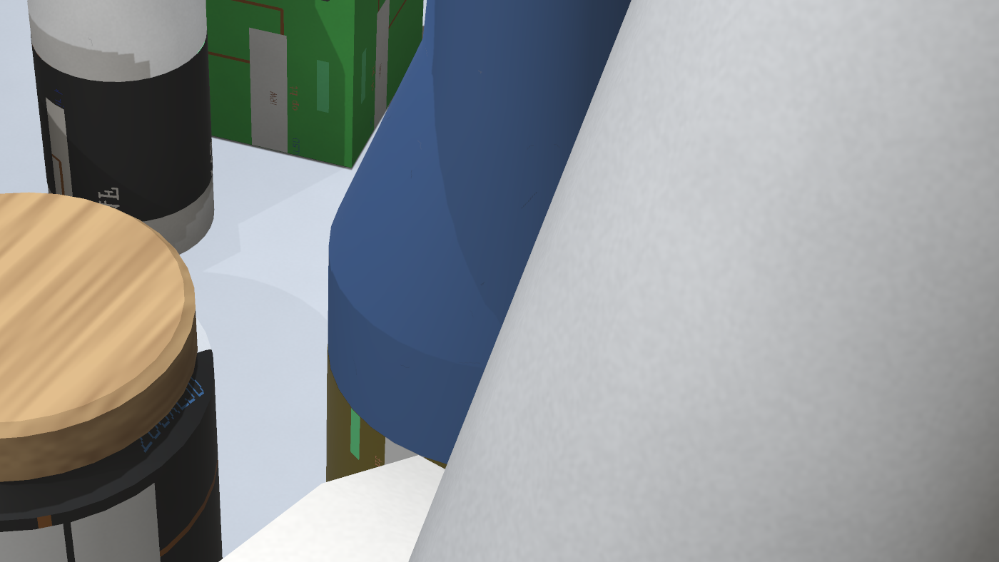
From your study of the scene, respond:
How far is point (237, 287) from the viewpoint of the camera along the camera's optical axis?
52.4 centimetres

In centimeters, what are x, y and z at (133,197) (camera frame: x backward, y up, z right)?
(-51.3, 2.2, -9.5)

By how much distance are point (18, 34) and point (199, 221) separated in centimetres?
11.6

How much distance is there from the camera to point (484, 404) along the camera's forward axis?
0.176 meters

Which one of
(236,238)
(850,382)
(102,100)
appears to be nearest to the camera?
(850,382)

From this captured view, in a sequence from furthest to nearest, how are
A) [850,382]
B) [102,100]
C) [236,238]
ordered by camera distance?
[236,238]
[102,100]
[850,382]

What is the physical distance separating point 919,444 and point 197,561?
271 mm

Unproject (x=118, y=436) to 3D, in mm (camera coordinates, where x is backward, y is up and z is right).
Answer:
(-359, -28, -70)

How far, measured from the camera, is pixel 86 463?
1.174ft

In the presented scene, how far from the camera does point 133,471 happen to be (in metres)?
0.365

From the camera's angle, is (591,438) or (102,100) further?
(102,100)

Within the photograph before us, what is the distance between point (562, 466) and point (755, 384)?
0.019 metres

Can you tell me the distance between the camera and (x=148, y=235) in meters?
0.388

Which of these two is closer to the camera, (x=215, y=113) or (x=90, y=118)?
(x=90, y=118)

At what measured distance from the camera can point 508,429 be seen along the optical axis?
16.8cm

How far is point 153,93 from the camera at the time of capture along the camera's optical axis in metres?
0.494

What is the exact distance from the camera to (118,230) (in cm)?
38.8

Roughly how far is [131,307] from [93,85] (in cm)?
13.3

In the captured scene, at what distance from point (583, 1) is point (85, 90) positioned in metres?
0.239

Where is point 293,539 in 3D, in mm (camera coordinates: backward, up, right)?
(-192, -25, -20)

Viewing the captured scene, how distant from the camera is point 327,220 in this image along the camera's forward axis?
0.548 metres
